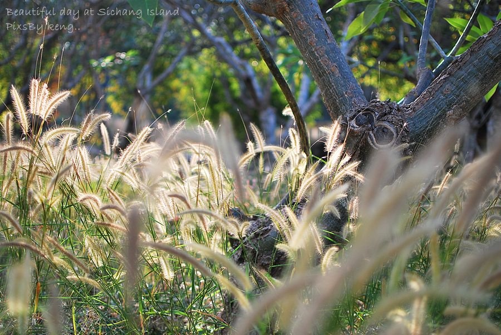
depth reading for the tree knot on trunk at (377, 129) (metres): 1.84
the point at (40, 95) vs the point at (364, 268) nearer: point at (364, 268)
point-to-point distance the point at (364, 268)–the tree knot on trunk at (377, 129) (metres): 0.66
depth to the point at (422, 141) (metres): 1.88
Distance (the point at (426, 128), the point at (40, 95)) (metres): 0.97
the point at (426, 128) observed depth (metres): 1.87
